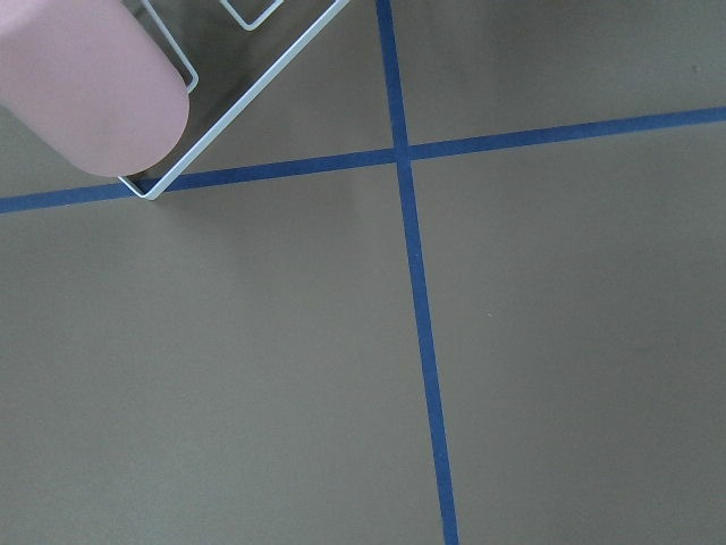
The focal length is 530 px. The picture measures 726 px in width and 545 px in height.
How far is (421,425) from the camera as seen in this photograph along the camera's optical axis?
14.05 inches

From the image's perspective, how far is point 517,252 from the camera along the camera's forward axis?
1.164ft

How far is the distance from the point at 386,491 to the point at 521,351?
0.131 metres

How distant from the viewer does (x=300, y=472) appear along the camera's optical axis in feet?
1.169

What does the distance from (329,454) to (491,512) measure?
0.385ft

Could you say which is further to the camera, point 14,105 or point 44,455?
point 44,455

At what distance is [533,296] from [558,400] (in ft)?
0.237

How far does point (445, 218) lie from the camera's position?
1.160 ft

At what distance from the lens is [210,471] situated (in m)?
0.355

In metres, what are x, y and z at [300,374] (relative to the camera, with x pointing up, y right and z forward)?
(-0.066, -0.043, 0.355)

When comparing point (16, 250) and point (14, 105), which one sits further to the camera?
point (16, 250)

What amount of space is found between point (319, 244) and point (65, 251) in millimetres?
168

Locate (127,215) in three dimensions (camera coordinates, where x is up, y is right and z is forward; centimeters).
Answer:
(4.0, -15.6, 35.0)

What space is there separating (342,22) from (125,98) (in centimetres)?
16.6

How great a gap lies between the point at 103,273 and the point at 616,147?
353 mm

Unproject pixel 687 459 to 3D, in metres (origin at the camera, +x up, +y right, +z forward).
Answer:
(-0.126, 0.223, 0.360)

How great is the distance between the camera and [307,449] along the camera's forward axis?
356mm

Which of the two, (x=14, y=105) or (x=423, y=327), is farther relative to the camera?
(x=423, y=327)

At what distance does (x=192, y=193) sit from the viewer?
0.350 metres

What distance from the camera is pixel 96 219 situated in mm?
350

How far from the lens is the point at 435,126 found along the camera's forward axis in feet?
1.154
